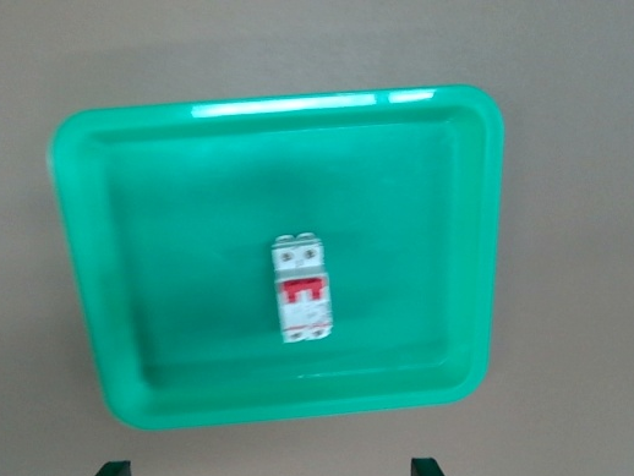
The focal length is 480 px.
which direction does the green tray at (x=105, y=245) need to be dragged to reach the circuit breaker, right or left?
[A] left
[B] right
B
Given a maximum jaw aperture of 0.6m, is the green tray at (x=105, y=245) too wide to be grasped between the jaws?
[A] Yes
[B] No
B
